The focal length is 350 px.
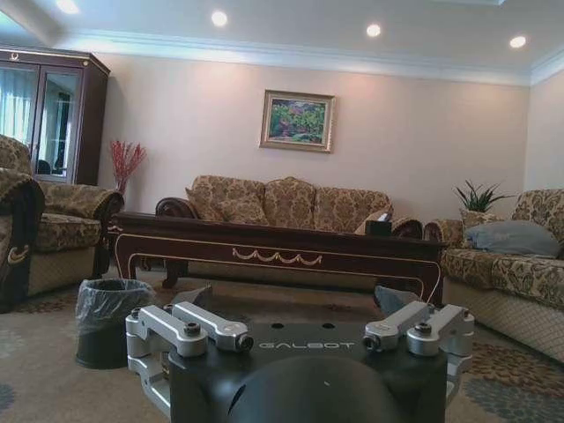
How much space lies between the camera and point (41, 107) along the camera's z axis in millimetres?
3494

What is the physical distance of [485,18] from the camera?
3088 millimetres

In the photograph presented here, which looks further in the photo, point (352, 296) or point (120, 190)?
point (120, 190)

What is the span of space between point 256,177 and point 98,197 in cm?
182.4

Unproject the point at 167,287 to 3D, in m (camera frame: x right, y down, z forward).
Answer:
(-0.783, 0.528, 2.459)

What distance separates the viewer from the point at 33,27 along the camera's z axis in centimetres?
364.6

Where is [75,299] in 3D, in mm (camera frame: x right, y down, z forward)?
(-1150, 486, 1947)

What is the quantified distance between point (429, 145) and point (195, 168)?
2.65m

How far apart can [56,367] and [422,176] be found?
3.72 meters

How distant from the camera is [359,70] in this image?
3897 millimetres

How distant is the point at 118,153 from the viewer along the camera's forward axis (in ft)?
12.02

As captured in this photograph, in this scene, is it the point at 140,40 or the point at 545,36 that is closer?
the point at 545,36

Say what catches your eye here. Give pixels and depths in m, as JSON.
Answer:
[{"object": "trash bin", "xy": [107, 322], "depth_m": 1.141}]

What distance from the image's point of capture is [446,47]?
3598mm

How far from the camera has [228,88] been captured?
390.9cm

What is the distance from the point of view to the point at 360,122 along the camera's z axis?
12.735 ft

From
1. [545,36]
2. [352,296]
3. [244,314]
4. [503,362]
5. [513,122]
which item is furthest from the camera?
[513,122]

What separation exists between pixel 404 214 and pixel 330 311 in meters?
2.02
